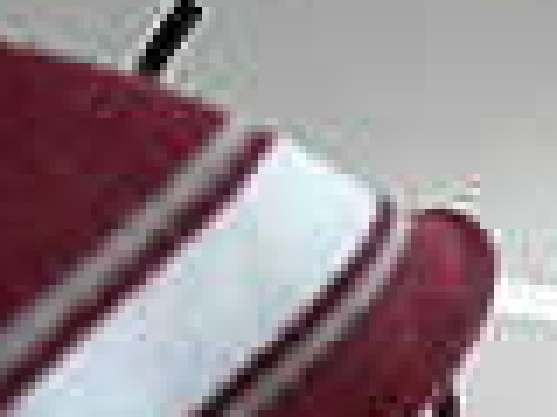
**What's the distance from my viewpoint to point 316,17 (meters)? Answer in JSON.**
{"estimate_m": 0.348}

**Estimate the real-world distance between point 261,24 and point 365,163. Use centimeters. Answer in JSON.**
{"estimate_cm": 9.2}

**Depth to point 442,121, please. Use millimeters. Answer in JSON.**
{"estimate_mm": 351}

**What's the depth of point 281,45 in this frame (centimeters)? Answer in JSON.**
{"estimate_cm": 33.6}

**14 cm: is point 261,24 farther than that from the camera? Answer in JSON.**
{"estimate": true}

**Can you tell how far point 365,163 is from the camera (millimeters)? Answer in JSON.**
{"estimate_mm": 329}

